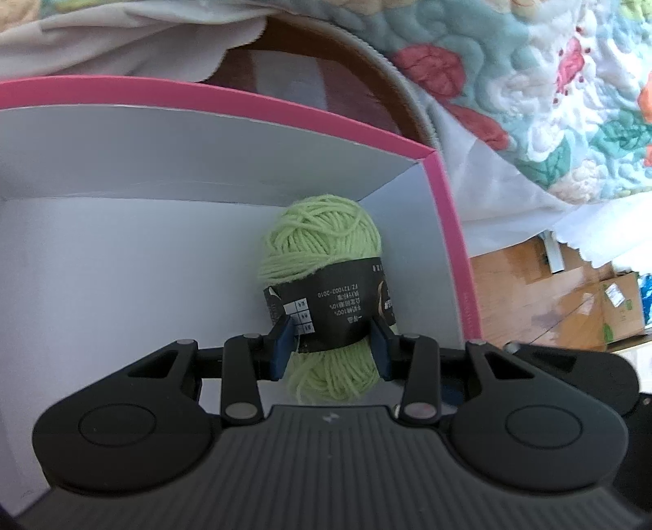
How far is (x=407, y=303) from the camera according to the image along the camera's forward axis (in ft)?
0.64

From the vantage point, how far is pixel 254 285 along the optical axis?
20.3 cm

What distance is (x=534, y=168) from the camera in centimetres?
18.5

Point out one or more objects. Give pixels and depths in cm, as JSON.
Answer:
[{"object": "box", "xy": [448, 245], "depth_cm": 16.9}, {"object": "yarn", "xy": [321, 245], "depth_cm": 14.6}, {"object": "black label", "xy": [342, 310], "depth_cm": 13.7}]

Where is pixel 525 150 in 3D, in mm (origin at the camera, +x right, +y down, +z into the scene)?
(138, -70, 172)

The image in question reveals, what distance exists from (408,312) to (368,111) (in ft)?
0.44

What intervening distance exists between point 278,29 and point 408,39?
0.08 metres

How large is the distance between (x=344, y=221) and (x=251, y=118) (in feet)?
0.23

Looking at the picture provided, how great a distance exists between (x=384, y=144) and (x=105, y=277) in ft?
0.61

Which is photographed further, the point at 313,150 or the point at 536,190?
the point at 536,190

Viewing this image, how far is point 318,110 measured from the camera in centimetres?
12.9

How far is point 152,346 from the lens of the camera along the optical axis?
0.15 m

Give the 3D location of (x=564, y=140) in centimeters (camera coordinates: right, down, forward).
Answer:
(17.6, -8.2, 16.4)

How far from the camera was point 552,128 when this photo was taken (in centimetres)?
15.7

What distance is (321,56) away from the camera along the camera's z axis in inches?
6.38

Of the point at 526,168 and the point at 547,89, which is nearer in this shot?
the point at 547,89

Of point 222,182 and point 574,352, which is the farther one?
point 222,182

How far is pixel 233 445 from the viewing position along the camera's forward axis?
4.9 cm
